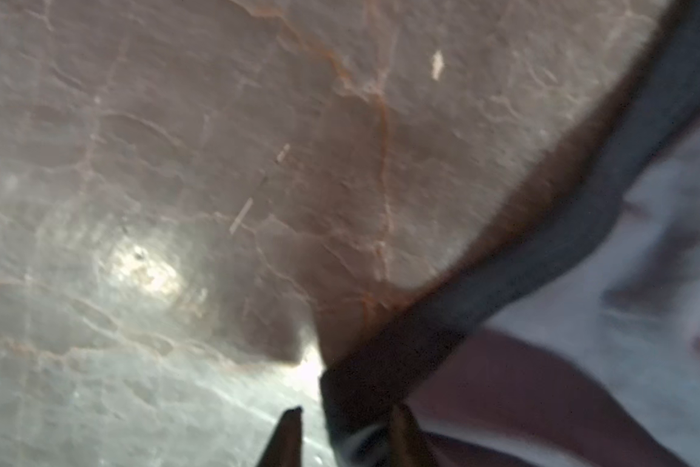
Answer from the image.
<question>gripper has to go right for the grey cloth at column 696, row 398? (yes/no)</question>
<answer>Yes</answer>
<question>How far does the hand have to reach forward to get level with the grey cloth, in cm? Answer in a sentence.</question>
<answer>For the fingertips to be even with the grey cloth, the arm must advance 1.5 centimeters.</answer>
